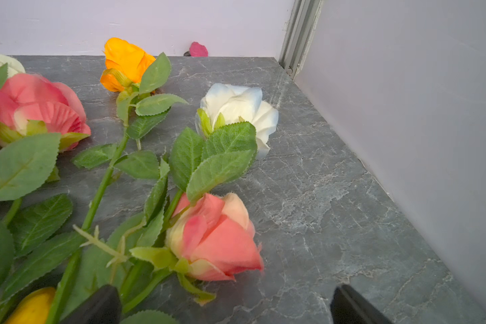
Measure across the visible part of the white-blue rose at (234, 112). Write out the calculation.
Physical size ~ 7.6 cm
Edges: (201, 99), (275, 130)
Apparent size = sqrt((275 - 201)**2 + (130 - 99)**2) = 80 px
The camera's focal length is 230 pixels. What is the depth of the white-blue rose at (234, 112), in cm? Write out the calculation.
Distance from the camera = focal length * physical size / apparent size = 230 * 7.6 / 80 = 21.9 cm
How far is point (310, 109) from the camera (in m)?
0.337
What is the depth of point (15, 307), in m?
0.125
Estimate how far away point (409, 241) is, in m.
0.210
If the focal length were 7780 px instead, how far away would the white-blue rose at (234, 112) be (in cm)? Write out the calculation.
Distance from the camera = focal length * physical size / apparent size = 7780 * 7.6 / 80 = 739.1 cm
